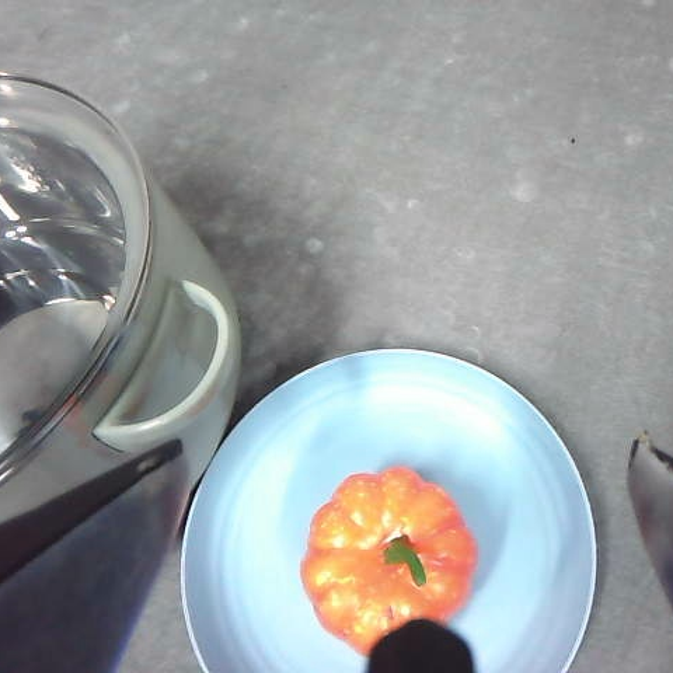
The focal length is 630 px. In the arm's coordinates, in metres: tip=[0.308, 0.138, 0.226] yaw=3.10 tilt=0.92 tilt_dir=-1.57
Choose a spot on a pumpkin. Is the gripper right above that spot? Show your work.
Pumpkin: at (387, 548)
Where the gripper would land: (424, 583)
Offset right in the picture ≈ -0.016 m
Offset up in the picture ≈ 0.015 m
Picture right, in the arm's axes = (cos(yaw), sin(yaw)) = (cos(3.10), sin(3.10)) = (-0.999, 0.042)
Picture up, in the arm's axes = (-sin(yaw), cos(yaw)) = (-0.042, -0.999)
Move = offset right × picture right + offset up × picture up = -0.016 × (-0.999, 0.042) + 0.015 × (-0.042, -0.999) = (0.015, -0.016) m
New position = tip + move = (0.308, 0.138) + (0.015, -0.016) = (0.323, 0.122) m
Length of the move = √(0.015² + (-0.016)²) = 0.022 m
Lined up (within 0.02 m)? 0.022 ≥ 0.02, so no
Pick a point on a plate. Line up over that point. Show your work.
Plate: at (512, 449)
Where the gripper would land: (424, 583)
Offset right in the picture ≈ 0.047 m
Offset up in the picture ≈ 0.078 m
Picture right, in the arm's axes = (cos(yaw), sin(yaw)) = (cos(3.10), sin(3.10)) = (-0.999, 0.042)
Picture up, in the arm's axes = (-sin(yaw), cos(yaw)) = (-0.042, -0.999)
Move = offset right × picture right + offset up × picture up = 0.047 × (-0.999, 0.042) + 0.078 × (-0.042, -0.999) = (-0.050, -0.076) m
New position = tip + move = (0.308, 0.138) + (-0.050, -0.076) = (0.258, 0.062) m
Length of the move = √((-0.050)² + (-0.076)²) = 0.091 m
Lined up to begin with (within 0.02 m)? 0.091 ≥ 0.02, so no
